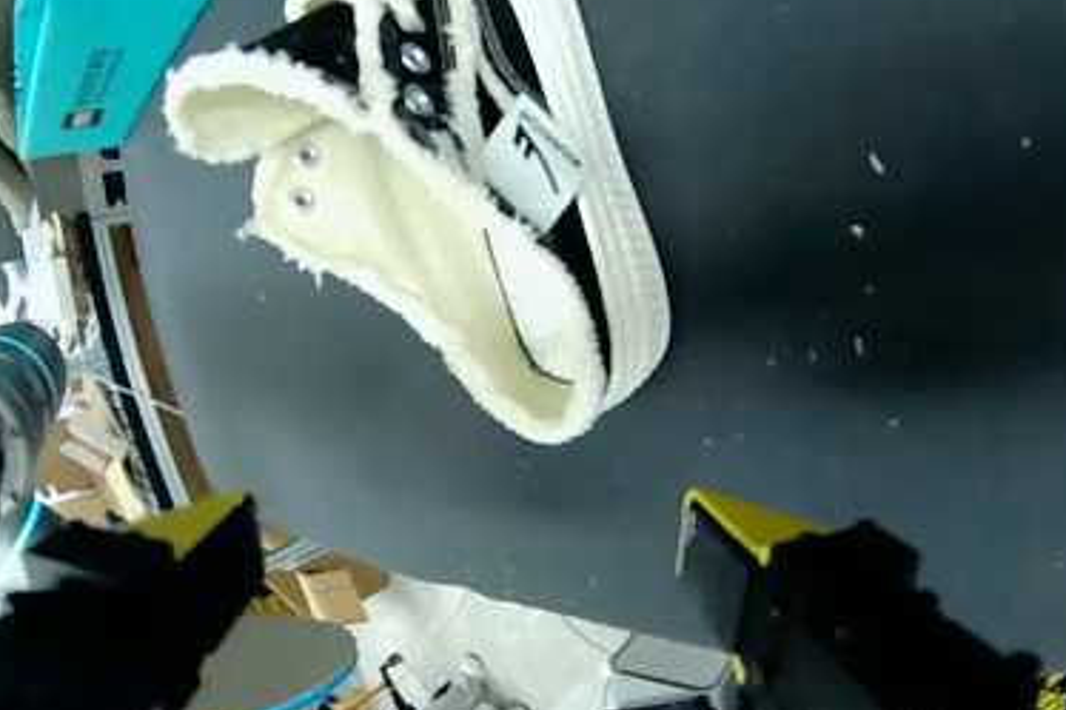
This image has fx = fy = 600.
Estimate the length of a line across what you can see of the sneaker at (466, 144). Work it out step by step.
Real size ~ 13.8 cm
Opposite edges: (360, 287), (574, 2)
Size in the image = sqrt((574 - 360)**2 + (287 - 2)**2) = 356 px
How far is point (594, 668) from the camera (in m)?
1.371
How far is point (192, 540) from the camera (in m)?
0.077
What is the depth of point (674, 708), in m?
0.761
